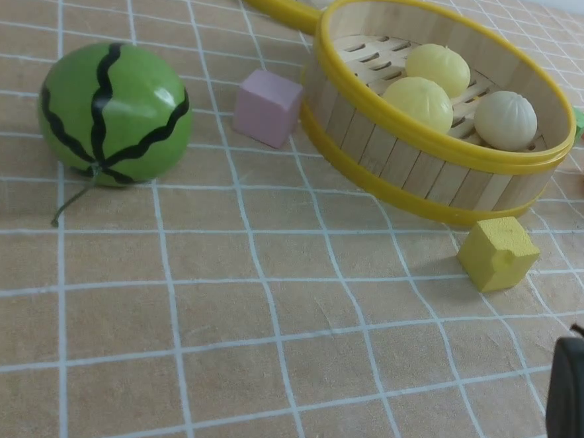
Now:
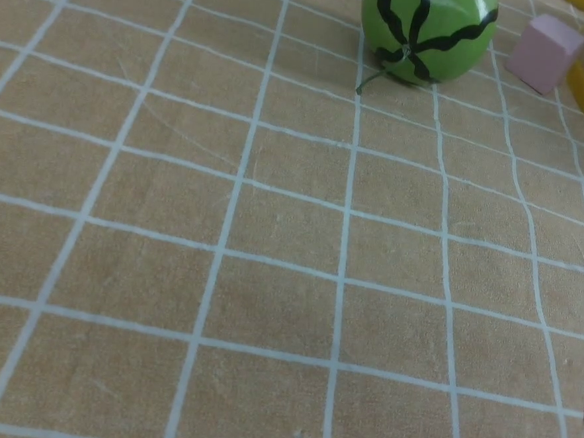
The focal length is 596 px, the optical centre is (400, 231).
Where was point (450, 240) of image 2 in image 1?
[185, 353]
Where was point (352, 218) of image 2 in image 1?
[70, 370]
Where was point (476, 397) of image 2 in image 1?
out of view
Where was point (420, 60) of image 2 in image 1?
[116, 171]
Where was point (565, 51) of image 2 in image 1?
[282, 107]
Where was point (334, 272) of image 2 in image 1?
out of view
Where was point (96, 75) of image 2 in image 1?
out of view
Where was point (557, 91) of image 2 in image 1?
[292, 139]
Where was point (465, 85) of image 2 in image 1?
[188, 164]
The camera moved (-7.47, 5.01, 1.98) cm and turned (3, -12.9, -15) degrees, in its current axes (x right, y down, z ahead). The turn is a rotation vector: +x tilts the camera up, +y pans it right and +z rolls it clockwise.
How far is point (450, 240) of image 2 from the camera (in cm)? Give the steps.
In image 1: (185, 353)
Lens distortion: small
Without the rotation = (185, 353) rotated by (-3, 12.9, 15) degrees = (298, 337)
Disparity in x = 298 - 450 = -152 px
Pixels from centre = 298 - 400 = -102 px
Depth = (focal length · move right - pixels from centre · move ahead) / disparity = (596 · (-7.47) - (-102) · 1.98) / (-152) = (-4452.12 - (-201.96)) / (-152) = -4250.16 / (-152) = 28.0 cm
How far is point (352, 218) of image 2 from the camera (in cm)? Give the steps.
In image 1: (70, 370)
Lens distortion: small
Without the rotation = (70, 370) rotated by (-3, 12.9, 15) degrees = (199, 322)
Disparity in x = 199 - 352 = -153 px
Pixels from centre = 199 - 400 = -201 px
Depth = (focal length · move right - pixels from centre · move ahead) / disparity = (596 · (-7.47) - (-201) · 1.98) / (-153) = (-4452.12 - (-397.98)) / (-153) = -4054.14 / (-153) = 26.5 cm
